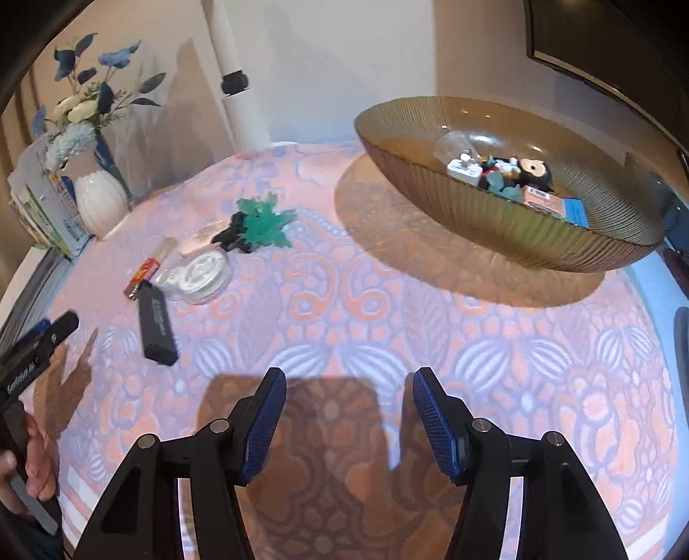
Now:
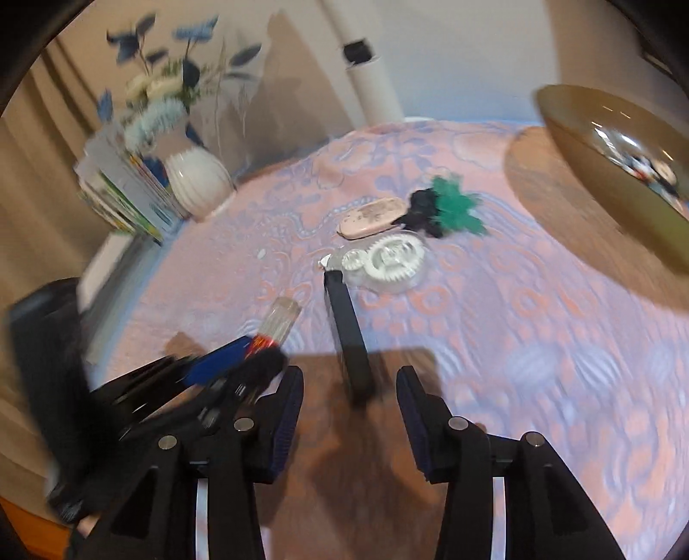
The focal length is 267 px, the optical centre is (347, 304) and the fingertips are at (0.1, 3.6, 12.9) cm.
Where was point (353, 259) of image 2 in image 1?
[175, 275]
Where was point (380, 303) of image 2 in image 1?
[188, 310]
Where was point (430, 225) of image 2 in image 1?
[239, 242]
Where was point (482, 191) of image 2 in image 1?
[302, 207]
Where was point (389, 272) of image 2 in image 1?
[193, 284]
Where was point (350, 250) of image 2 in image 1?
[177, 267]
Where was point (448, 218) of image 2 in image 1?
[253, 234]
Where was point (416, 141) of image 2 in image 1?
[266, 166]
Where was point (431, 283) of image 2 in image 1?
[228, 292]
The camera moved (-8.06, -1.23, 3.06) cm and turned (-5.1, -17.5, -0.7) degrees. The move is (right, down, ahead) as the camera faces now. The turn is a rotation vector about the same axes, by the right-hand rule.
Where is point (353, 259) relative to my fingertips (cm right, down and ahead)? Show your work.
Same point in image 1: (175, 275)
Lens distortion: too large to triangulate
Estimated depth ≈ 17.9 cm
Right of the camera = (x - centre x) * depth / focal length = (353 - 347) * 17.9 / 267 = 0.4 cm
Down from the camera = (y - centre y) * depth / focal length = (259 - 304) * 17.9 / 267 = -3.0 cm
From the fingertips = (right, down, depth) - fingertips = (0.4, -3.0, 17.9) - (0.1, 3.6, 12.9) = (0.3, -6.6, 5.0) cm
Is that point where the fingertips would close? no
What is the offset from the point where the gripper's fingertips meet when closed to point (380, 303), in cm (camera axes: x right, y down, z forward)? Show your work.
Same point in image 1: (188, 310)
Lens distortion: too large to triangulate
Estimated depth ≈ 16.7 cm
Right of the camera = (x - centre x) * depth / focal length = (380 - 347) * 16.7 / 267 = 2.1 cm
Down from the camera = (y - centre y) * depth / focal length = (303 - 304) * 16.7 / 267 = -0.1 cm
From the fingertips = (right, down, depth) - fingertips = (2.1, -0.1, 16.7) - (0.1, 3.6, 12.9) = (2.0, -3.7, 3.8) cm
Is that point where the fingertips would close? no
